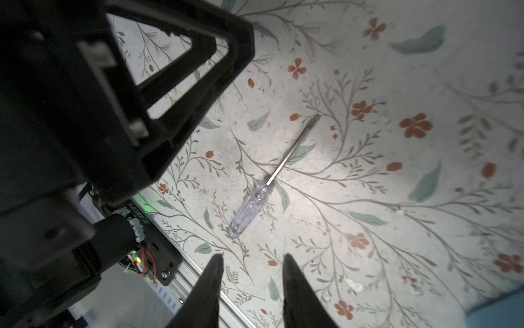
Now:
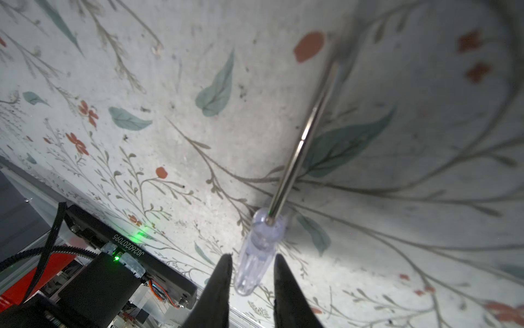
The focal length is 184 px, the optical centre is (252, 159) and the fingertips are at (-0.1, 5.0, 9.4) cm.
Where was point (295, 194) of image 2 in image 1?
[278, 173]
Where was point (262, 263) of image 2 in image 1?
[252, 210]
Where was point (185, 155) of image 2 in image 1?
[230, 146]
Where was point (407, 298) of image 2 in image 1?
[320, 239]
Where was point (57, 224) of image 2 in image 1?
[86, 188]
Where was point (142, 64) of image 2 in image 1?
[229, 103]
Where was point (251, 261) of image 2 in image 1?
[247, 208]
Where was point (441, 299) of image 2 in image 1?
[333, 237]
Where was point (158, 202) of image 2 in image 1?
[195, 173]
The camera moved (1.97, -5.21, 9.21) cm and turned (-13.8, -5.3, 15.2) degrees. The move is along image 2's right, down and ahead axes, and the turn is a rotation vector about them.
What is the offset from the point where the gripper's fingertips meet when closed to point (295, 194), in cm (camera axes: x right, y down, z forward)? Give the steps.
Match in image 1: (278, 173)
Lens distortion: small
With the camera's turn undone = (278, 173) rotated by (13.8, 5.3, -15.2) degrees = (293, 119)
Parallax in y = 119 − 194 = -75 px
Pixels from centre = 119 − 159 = -40 px
Depth = (focal length × move down − pixels from centre × move ahead) / parallax = (184 × (-5.21) − (-40) × 9.21) / (-75) = (-958.64 − (-368.4)) / (-75) = -590.24 / (-75) = 7.9 cm
Right of the camera = (x − centre x) × depth / focal length = (295 − 252) × 7.9 / 184 = 1.8 cm
Down from the camera = (y − centre y) × depth / focal length = (194 − 159) × 7.9 / 184 = 1.5 cm
From the fingertips = (right, down, depth) − fingertips = (1.8, 1.5, 7.9) − (-0.1, 5.0, 9.4) = (1.9, -3.5, -1.5) cm
Would closing now pinch that exact spot? no
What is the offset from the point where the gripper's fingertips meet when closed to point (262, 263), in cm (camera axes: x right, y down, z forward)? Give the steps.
Match in image 1: (252, 210)
Lens distortion: small
With the camera's turn undone = (252, 210) rotated by (13.8, 5.3, -15.2) degrees = (276, 161)
Parallax in y = 161 − 263 = -102 px
Pixels from centre = 161 − 159 = 2 px
Depth = (focal length × move down − pixels from centre × move ahead) / parallax = (184 × (-5.21) − 2 × 9.21) / (-102) = (-958.64 − 18.42) / (-102) = -977.06 / (-102) = 9.6 cm
Right of the camera ≈ 0.5 cm
Down from the camera ≈ 5.0 cm
From the fingertips = (right, down, depth) − fingertips = (0.5, 5.0, 9.6) − (-0.1, 5.0, 9.4) = (0.6, 0.0, 0.2) cm
Would closing now pinch that exact spot? yes
